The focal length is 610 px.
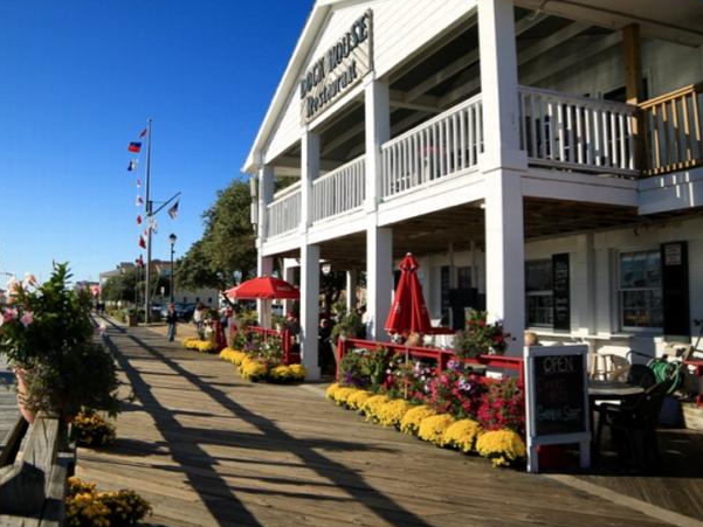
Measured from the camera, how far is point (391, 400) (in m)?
9.32

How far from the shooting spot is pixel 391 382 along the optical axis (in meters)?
9.82

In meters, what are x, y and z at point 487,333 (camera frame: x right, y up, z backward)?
(1.57, -0.85, -7.85)

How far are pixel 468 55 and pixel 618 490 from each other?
8123 mm

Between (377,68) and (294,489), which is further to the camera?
(377,68)

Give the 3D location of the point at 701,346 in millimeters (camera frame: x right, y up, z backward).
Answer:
(5032, -1234, -10248)

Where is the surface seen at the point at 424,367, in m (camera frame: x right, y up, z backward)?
(0.96, -1.48, -9.04)

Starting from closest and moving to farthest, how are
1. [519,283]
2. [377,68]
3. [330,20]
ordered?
[519,283] → [377,68] → [330,20]

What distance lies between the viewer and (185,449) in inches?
286

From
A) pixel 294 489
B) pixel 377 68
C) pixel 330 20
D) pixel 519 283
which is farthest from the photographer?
pixel 330 20

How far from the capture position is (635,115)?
9.73 meters

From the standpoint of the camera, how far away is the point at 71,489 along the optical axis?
4.37 metres

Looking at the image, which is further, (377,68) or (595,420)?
(377,68)

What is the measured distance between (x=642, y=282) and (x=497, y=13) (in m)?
5.24

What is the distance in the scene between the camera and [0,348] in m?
5.07

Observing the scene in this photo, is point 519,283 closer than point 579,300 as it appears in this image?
Yes

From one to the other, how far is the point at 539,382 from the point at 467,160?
3.54m

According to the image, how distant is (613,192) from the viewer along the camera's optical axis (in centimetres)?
934

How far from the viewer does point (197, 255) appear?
38.2 metres

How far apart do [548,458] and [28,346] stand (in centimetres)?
546

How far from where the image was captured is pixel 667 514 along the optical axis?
18.9ft

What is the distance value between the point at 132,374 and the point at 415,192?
8010mm

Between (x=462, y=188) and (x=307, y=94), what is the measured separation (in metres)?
6.35
